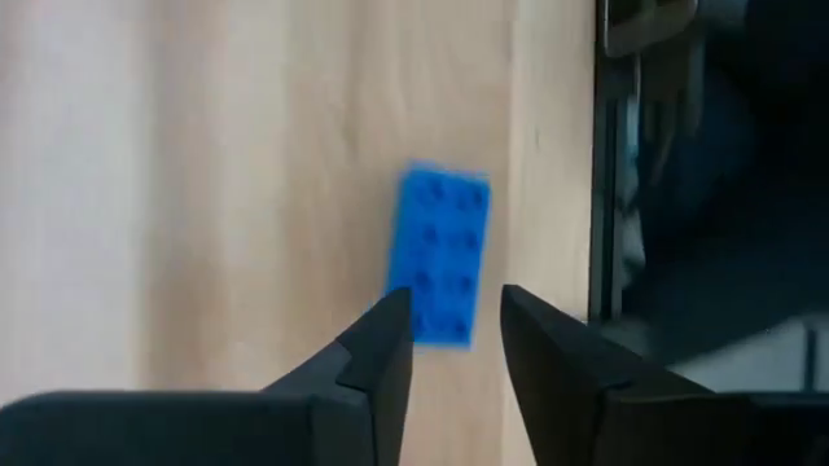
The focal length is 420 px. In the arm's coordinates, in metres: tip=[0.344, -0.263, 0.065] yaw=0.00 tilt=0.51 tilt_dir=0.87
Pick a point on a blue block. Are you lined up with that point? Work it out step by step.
Blue block: at (441, 254)
Spot straight below the gripper: (385, 288)
Offset right in the image ≈ 0.011 m
Offset up in the image ≈ 0.014 m
Image right, in the arm's axes = (cos(yaw), sin(yaw)) = (cos(0.00), sin(0.00)) = (1.000, 0.000)
Image up, in the arm's axes = (-sin(yaw), cos(yaw)) = (0.000, 1.000)
Move = offset right * image right + offset up * image up = 0.011 * (1.000, 0.000) + 0.014 * (0.000, 1.000) = (0.011, 0.014) m
Target = tip + move = (0.344, -0.263) + (0.011, 0.014) = (0.355, -0.249) m
Distance to move = sqrt(0.011^2 + 0.014^2) = 0.018 m
Lined up (within 0.02 m)? 0.018 < 0.02, so yes
